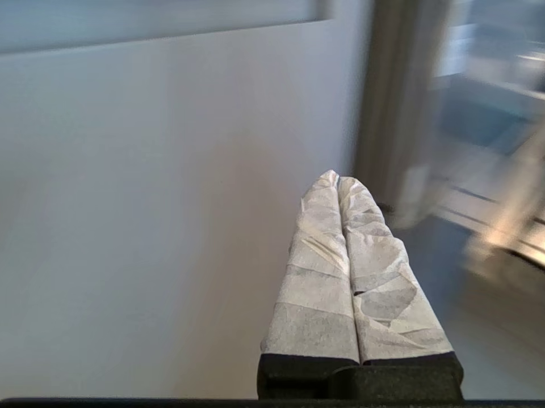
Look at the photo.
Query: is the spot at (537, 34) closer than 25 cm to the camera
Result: no
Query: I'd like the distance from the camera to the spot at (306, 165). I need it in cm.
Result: 45.1 cm or so.
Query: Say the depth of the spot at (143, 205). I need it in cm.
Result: Depth: 32.1 cm.
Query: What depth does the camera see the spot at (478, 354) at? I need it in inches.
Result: Approximately 47.4 in.
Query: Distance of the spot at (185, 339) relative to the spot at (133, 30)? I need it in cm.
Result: Approximately 32.1 cm.
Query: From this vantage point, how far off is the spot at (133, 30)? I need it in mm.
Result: Estimated at 267 mm.
